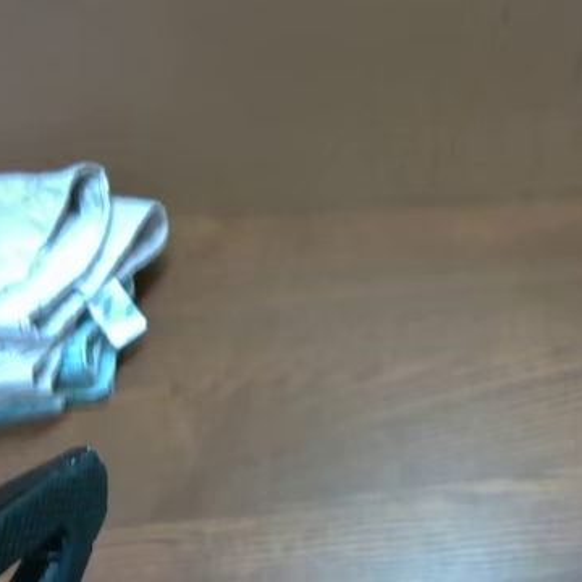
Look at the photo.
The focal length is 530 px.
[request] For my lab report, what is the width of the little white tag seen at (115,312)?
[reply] ~3.4 cm.
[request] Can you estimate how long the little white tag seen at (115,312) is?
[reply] ~4.9 cm.
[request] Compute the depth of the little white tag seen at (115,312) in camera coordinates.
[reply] ~44.6 cm.
